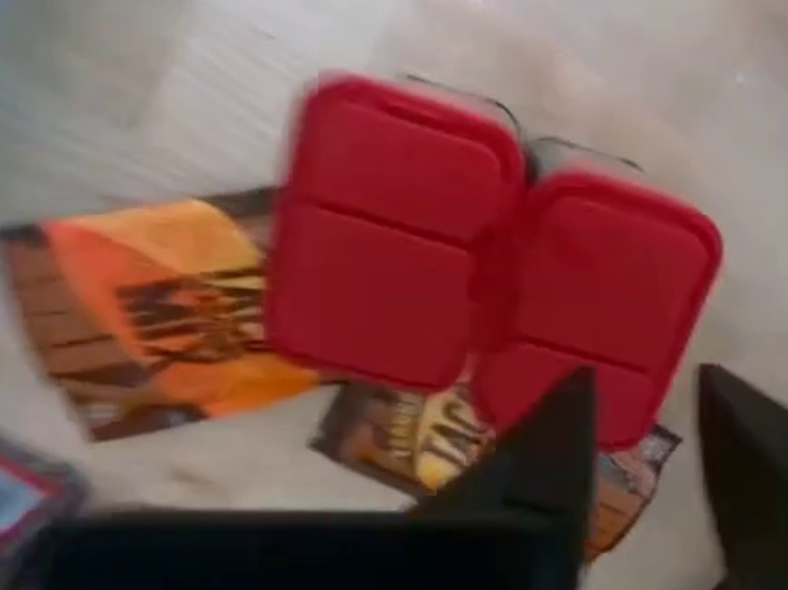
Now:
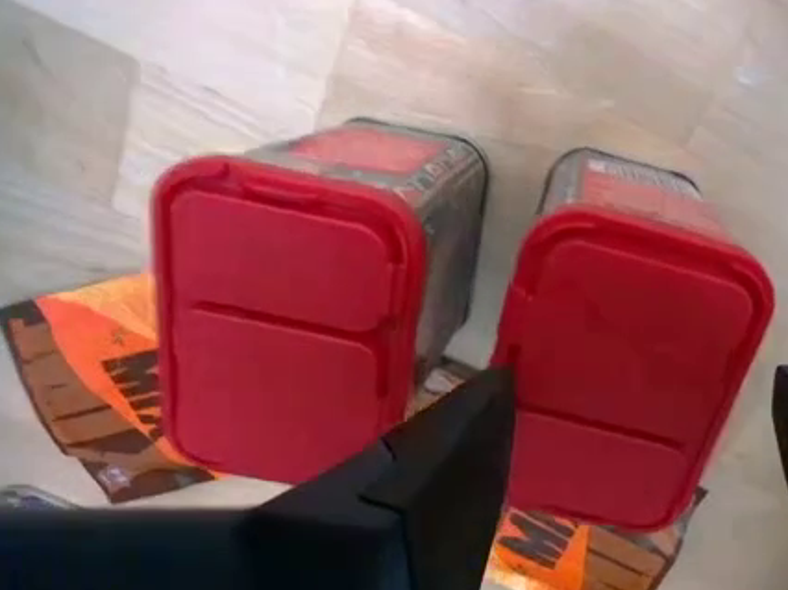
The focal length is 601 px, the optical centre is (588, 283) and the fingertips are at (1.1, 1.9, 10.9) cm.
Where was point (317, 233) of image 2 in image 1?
[445, 150]
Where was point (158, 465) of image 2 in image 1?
[153, 400]
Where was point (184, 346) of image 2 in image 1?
[299, 246]
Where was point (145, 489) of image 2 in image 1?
[133, 426]
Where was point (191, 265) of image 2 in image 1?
[327, 169]
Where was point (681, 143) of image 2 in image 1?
[681, 127]
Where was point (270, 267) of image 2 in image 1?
[398, 176]
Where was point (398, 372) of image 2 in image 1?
[489, 280]
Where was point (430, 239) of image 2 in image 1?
[524, 168]
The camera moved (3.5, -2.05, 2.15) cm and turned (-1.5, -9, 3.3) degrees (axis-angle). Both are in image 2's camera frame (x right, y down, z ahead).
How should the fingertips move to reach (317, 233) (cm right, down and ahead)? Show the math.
Match in image 1: (445, 150)
Lens distortion: small
Corrected for the turn = (445, 150) rotated by (1.5, 9, -3.3) degrees = (534, 143)
Shift in x = 534 - 317 = 217 px
Pixels from centre = 534 - 588 = -54 px
Depth = (focal length * move right - pixels from centre * move ahead) / shift = (601 * 3.5 - (-54) * 2.15) / 217 = (2103.5 - (-116.1)) / 217 = 2219.6 / 217 = 10.2 cm
Right of the camera = (x - centre x) * depth / focal length = (317 - 588) * 10.2 / 601 = -4.6 cm
Down from the camera = (y - centre y) * depth / focal length = (233 - 283) * 10.2 / 601 = -0.8 cm
From the fingertips = (right, down, depth) - fingertips = (-4.6, -0.8, 10.2) - (1.1, 1.9, 10.9) = (-5.7, -2.7, -0.7) cm
Between the fingers? no
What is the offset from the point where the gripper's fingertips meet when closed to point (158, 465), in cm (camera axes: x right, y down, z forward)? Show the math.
Match in image 1: (153, 400)
Lens distortion: small
Corrected for the turn = (153, 400) rotated by (1.5, 9, -3.3) degrees = (291, 394)
Shift in x = 291 - 158 = 133 px
Pixels from centre = 291 - 588 = -297 px
Depth = (focal length * move right - pixels from centre * move ahead) / shift = (601 * 3.5 - (-297) * 2.15) / 133 = (2103.5 - (-638.55)) / 133 = 2742.05 / 133 = 20.6 cm
Right of the camera ≈ -15.0 cm
Down from the camera ≈ 6.3 cm
From the fingertips = (right, down, depth) - fingertips = (-15.0, 6.3, 20.6) - (1.1, 1.9, 10.9) = (-16.1, 4.4, 9.7) cm
Between the fingers? no
